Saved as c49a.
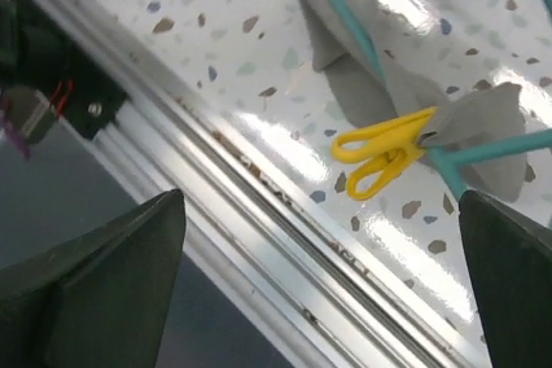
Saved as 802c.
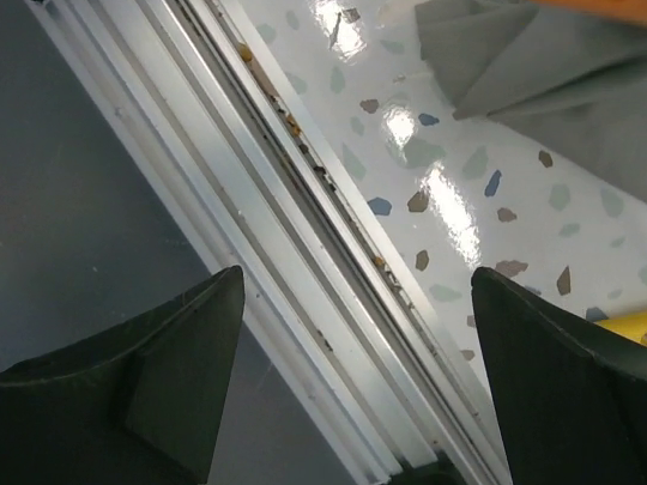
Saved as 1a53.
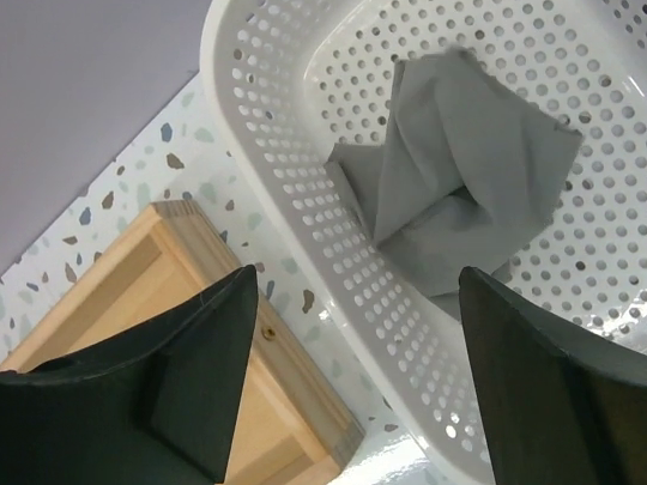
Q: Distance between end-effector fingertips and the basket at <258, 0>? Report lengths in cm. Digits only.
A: 21.5
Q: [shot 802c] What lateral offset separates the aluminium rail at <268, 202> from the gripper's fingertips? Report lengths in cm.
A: left: 6.0
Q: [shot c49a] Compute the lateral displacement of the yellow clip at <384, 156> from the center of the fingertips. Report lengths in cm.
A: right: 2.7
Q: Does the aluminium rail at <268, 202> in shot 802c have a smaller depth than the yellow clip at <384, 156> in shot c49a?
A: no
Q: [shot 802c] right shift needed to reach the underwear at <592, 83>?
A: yes
